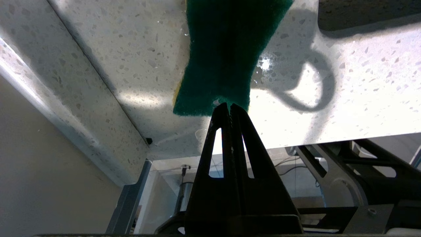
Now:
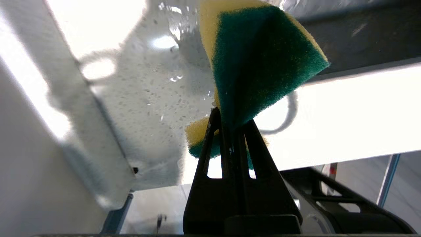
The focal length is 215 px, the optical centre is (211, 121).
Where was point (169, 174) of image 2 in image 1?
[187, 145]
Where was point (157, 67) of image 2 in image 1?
[162, 17]
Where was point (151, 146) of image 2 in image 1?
[164, 116]
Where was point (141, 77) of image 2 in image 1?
[143, 32]
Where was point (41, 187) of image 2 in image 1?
[36, 174]
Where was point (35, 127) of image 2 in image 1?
[15, 104]
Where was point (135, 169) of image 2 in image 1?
[149, 140]
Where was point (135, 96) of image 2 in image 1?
[138, 58]
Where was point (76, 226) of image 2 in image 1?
[87, 208]
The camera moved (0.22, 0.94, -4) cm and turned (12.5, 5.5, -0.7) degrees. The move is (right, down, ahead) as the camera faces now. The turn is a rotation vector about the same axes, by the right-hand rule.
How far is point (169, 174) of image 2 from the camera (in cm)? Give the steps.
Match in image 1: (187, 145)
Lens distortion: small
Without the rotation = (187, 145) rotated by (-12.5, -5.5, 0.7) degrees = (163, 195)
Parallax in y = 195 - 174 = 21 px
Pixels from centre = 195 - 121 = 74 px
Depth = (focal length × move down - pixels from centre × move ahead) / parallax = (215 × 0.94 - 74 × (-4)) / 21 = (202.1 - (-296)) / 21 = 498.1 / 21 = 23.7 cm
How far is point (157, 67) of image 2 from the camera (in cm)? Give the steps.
Match in image 1: (162, 17)
Lens distortion: small
Without the rotation = (162, 17) rotated by (-12.5, -5.5, 0.7) degrees = (145, 68)
Parallax in x = 145 - 157 = -12 px
Pixels from centre = 145 - 211 = -66 px
Depth = (focal length × move right - pixels from centre × move ahead) / parallax = (215 × 0.22 - (-66) × (-4)) / (-12) = (47.3 - 264) / (-12) = -216.7 / (-12) = 18.1 cm
